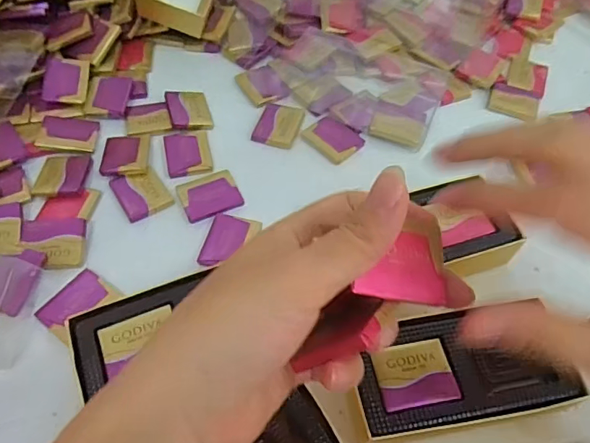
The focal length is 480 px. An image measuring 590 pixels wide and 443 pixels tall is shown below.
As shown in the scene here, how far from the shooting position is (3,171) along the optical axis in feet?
1.095

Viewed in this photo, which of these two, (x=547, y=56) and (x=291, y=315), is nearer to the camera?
(x=291, y=315)

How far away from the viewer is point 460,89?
0.401m

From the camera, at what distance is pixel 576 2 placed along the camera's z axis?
0.477 m

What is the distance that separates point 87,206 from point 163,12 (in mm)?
183

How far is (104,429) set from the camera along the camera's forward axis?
5.66 inches

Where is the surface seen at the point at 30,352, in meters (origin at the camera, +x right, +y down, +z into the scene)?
(-0.149, 0.074, 0.270)

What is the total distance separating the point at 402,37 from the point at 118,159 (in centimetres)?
26.4

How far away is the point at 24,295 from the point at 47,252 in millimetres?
28

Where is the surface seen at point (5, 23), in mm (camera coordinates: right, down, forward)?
(-239, -163, 396)

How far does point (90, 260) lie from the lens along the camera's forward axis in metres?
0.300

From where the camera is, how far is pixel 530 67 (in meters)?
0.422

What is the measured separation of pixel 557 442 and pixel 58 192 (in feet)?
1.102

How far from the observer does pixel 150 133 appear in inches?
14.45

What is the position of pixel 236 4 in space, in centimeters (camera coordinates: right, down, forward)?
(-5.3, -19.6, 43.4)

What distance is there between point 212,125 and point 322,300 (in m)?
0.253

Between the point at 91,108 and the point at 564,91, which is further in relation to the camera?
the point at 564,91

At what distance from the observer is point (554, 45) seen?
446 millimetres

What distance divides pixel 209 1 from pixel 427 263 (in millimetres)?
324

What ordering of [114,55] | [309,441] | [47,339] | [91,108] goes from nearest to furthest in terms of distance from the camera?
[309,441] → [47,339] → [91,108] → [114,55]

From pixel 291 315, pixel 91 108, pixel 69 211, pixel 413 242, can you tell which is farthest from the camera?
pixel 91 108

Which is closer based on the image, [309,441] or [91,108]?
[309,441]

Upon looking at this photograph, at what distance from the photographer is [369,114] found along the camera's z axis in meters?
0.381
